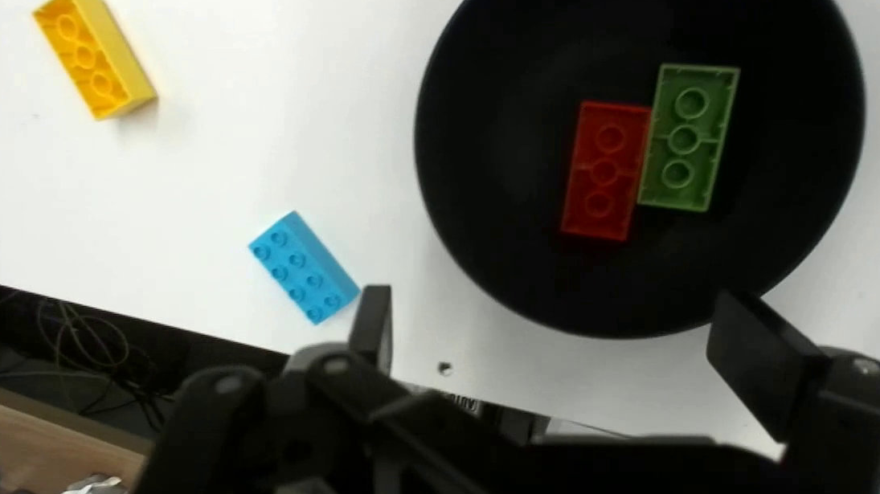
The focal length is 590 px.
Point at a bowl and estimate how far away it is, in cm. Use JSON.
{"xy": [503, 225], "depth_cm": 29.8}
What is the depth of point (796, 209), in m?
0.244
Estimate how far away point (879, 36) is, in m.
0.256
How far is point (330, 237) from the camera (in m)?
0.361
